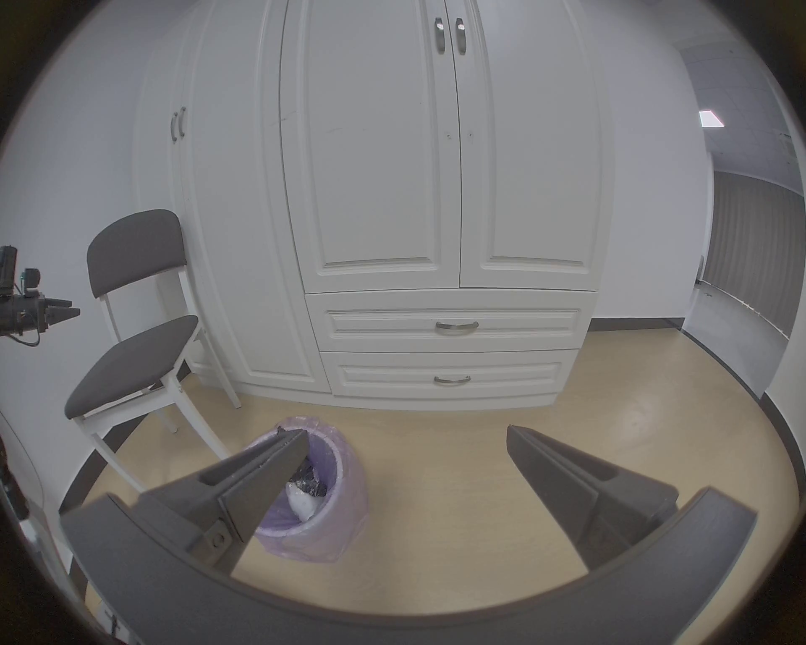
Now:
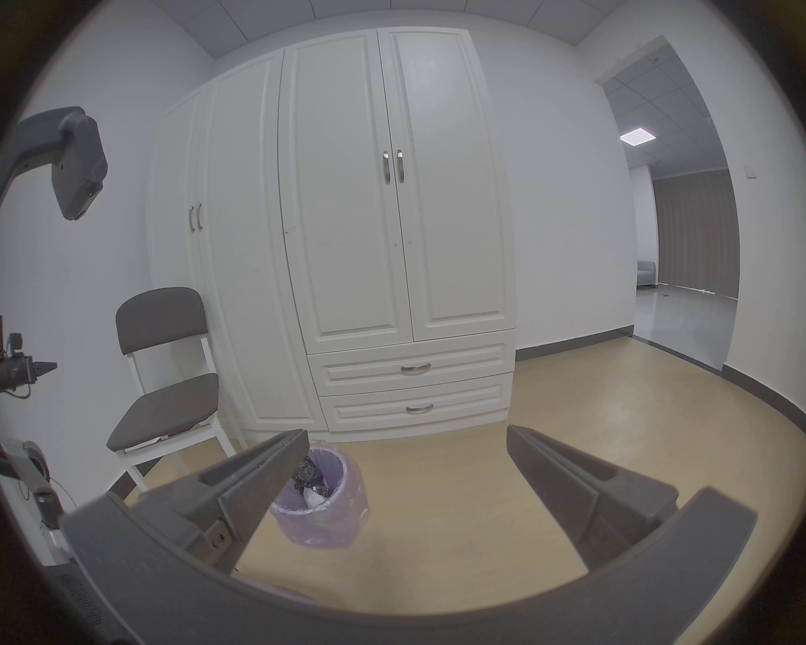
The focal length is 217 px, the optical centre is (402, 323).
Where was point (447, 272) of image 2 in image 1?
[522, 190]
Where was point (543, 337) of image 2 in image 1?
[596, 309]
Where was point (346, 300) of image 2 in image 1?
[365, 215]
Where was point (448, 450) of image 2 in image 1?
[479, 436]
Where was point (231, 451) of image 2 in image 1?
[196, 421]
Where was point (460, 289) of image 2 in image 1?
[537, 218]
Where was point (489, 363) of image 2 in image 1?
[554, 333]
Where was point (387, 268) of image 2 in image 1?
[432, 171]
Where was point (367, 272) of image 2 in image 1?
[401, 173]
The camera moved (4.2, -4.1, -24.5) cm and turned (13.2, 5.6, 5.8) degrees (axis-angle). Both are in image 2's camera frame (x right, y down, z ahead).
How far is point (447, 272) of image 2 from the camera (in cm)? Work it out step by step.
Same point in image 1: (522, 190)
Lens distortion: too large to triangulate
Depth ~ 71.7 cm
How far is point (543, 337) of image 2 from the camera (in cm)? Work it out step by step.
Same point in image 1: (596, 309)
Lens distortion: too large to triangulate
Depth ~ 137.0 cm
